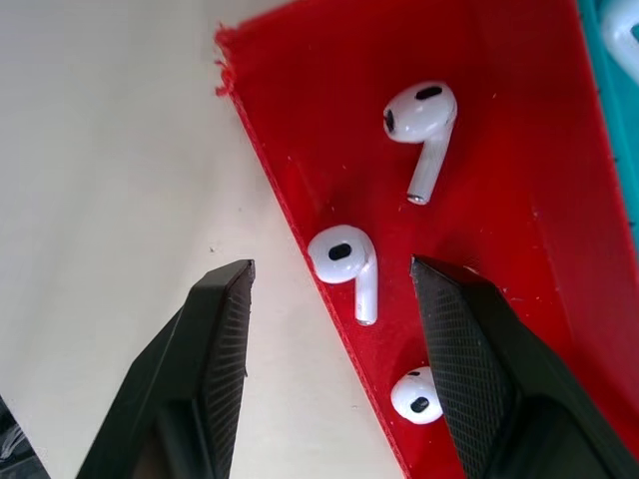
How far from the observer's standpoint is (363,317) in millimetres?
121

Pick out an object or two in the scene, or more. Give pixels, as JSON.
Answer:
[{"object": "red tray", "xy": [519, 200]}]

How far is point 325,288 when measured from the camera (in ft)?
0.409

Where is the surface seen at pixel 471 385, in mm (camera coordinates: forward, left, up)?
(69, -28, -26)

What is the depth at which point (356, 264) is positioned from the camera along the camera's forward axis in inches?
4.22

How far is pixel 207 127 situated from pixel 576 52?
0.309 ft

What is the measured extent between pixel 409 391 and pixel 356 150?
0.077 m

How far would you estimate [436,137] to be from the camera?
10.7 centimetres

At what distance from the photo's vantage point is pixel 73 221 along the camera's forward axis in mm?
124

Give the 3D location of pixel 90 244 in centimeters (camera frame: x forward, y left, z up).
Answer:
(12.7, 7.2, -0.2)

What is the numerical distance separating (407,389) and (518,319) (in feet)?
0.215

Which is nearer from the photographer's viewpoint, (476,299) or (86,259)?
(476,299)

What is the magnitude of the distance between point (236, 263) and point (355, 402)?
0.222ft

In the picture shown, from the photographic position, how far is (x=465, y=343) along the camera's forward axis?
2.81 inches

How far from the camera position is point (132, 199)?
0.123 m

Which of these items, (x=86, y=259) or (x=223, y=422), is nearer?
(x=223, y=422)

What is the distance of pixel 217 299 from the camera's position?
0.075 meters
